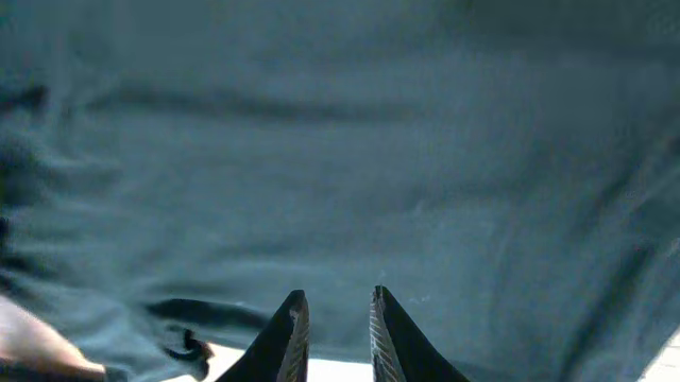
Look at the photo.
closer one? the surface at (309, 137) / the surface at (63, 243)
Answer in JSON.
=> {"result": "surface at (309, 137)"}
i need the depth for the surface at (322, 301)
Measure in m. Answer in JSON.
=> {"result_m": 0.276}
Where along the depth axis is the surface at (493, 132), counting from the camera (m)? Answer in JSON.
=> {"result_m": 0.192}
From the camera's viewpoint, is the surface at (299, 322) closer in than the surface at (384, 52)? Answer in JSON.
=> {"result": true}
